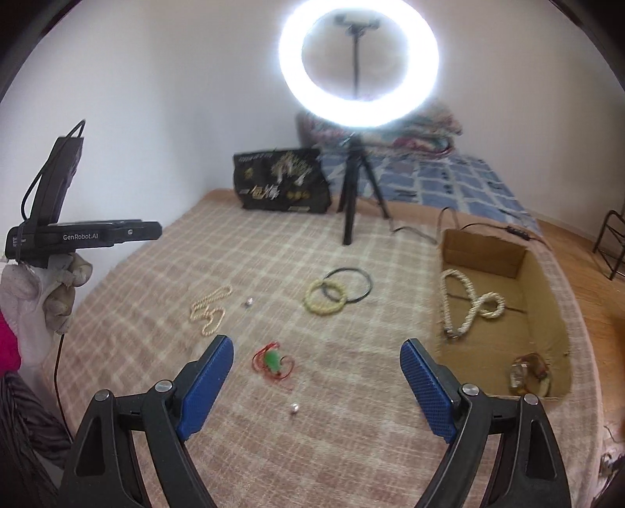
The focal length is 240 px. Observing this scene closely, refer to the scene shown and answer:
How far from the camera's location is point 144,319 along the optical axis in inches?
12.44

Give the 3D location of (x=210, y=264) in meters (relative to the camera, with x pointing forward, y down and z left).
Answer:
(0.414, -0.013, 0.191)

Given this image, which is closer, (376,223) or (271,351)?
(271,351)

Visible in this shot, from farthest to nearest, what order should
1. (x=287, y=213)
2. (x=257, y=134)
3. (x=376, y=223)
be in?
(x=257, y=134) > (x=287, y=213) > (x=376, y=223)

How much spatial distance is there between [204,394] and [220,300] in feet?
0.928

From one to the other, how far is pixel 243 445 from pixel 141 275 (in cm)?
39.8

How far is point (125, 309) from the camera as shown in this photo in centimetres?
33.4

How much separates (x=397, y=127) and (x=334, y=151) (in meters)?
0.341

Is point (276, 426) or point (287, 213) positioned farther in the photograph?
point (287, 213)

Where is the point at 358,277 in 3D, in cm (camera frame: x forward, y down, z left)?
(35.7, 0.9, -6.6)

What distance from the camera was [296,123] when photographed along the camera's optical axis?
1.060m

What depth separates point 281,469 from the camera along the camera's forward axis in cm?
16.1

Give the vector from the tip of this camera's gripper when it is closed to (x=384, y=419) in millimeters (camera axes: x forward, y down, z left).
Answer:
(62, 105, -65)

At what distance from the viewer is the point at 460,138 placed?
1.166 meters

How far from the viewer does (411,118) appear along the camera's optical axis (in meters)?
0.850

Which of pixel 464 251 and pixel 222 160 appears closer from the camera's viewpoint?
pixel 464 251

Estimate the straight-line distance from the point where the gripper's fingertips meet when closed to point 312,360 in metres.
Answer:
0.139

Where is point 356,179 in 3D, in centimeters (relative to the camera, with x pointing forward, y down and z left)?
(40.8, -16.7, -7.6)

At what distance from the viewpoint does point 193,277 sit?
0.387 metres

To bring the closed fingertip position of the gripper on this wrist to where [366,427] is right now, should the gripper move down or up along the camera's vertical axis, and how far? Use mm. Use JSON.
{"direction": "down", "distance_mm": 110}

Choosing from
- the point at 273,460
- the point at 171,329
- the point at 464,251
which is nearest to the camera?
the point at 273,460

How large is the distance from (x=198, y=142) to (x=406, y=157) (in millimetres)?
900

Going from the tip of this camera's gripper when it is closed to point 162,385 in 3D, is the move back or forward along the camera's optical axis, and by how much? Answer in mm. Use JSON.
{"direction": "back", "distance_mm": 63}

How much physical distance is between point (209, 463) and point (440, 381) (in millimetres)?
226

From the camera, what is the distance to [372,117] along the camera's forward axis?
0.328m

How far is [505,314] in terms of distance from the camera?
256mm

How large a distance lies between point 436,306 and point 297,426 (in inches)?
8.93
